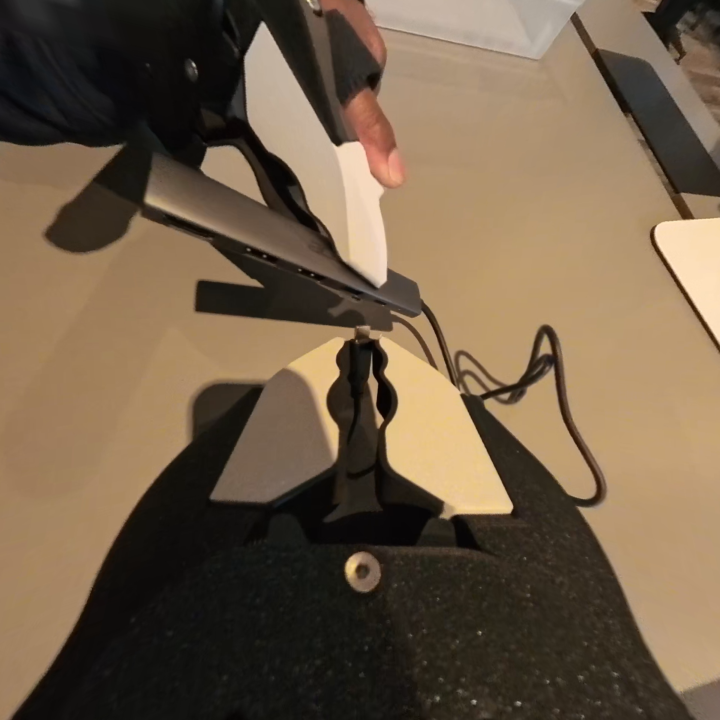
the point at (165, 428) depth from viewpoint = 15.4 cm
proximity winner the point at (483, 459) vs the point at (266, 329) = The point at (483, 459)
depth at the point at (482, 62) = 33.9 cm
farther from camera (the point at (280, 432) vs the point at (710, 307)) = The point at (710, 307)
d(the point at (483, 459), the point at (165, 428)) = 15.3 cm
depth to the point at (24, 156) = 18.7 cm
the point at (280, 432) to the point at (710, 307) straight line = 39.6 cm
